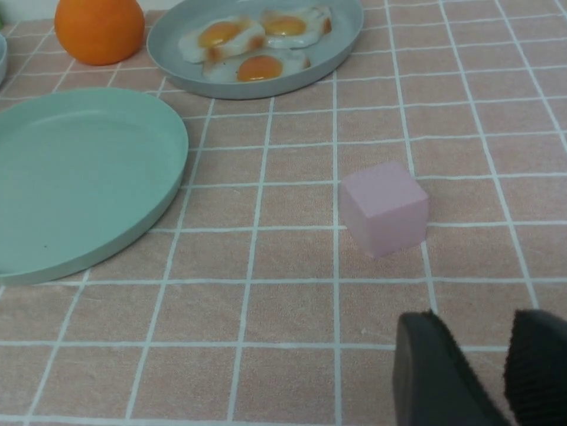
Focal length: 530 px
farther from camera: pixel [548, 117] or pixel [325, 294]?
pixel [548, 117]

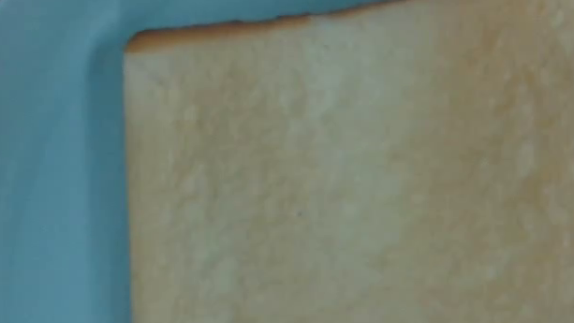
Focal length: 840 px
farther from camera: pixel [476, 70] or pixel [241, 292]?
pixel [241, 292]

